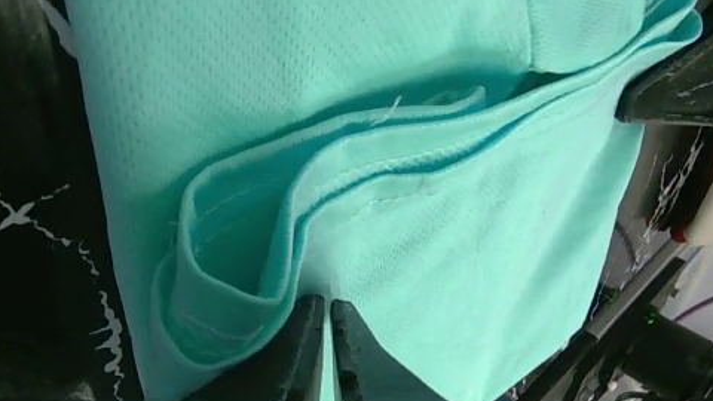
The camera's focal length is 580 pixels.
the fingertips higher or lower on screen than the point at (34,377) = higher
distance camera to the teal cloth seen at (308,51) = 11 centimeters
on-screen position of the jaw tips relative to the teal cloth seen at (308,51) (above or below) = below
